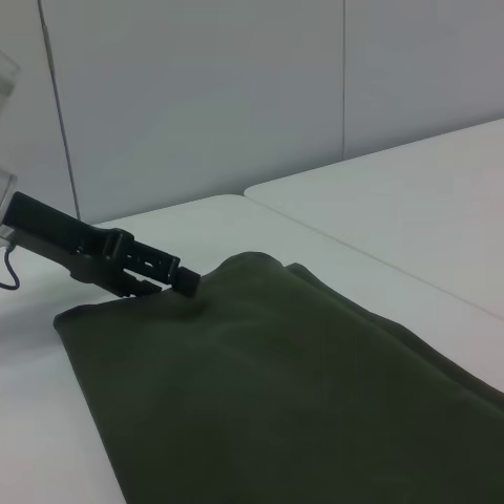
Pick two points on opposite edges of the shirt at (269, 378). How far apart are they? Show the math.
Actual size ≈ 26.8 cm
Edges: (77, 378), (477, 378)
Size in pixels = 477 − 77 = 400 px
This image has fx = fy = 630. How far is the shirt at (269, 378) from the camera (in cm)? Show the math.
Distance from the camera = focal length × actual size / size in pixels = 630 × 26.8 / 400 = 42.2 cm
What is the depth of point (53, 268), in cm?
65.7
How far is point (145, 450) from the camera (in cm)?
37.7
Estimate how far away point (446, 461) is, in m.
0.347
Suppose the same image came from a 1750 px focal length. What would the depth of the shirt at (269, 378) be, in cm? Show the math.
Distance from the camera = focal length × actual size / size in pixels = 1750 × 26.8 / 400 = 117.2 cm
